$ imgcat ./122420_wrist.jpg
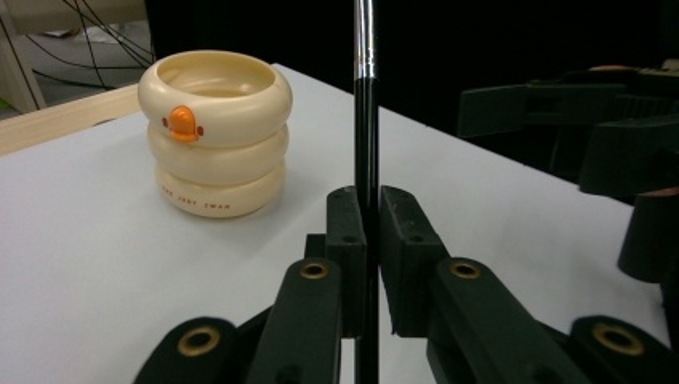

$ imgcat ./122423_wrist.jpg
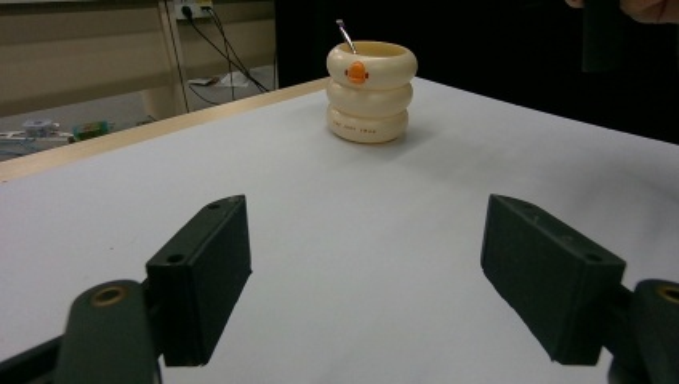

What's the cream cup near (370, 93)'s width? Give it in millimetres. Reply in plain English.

About 96 mm across.

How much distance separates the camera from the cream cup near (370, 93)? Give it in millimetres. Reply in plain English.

Roughly 375 mm from the viewpoint.

